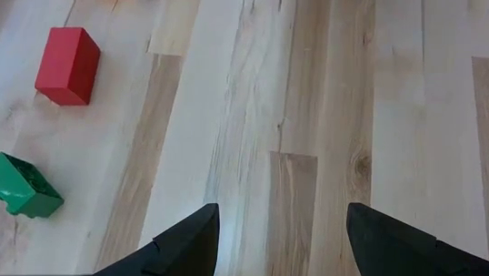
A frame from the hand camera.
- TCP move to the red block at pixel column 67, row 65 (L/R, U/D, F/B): 17 centimetres to the left, 5 centimetres up and 16 centimetres forward
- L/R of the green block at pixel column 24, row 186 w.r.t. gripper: left
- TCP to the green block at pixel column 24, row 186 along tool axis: 10 centimetres
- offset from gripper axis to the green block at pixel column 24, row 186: 18 centimetres to the left and 3 centimetres down
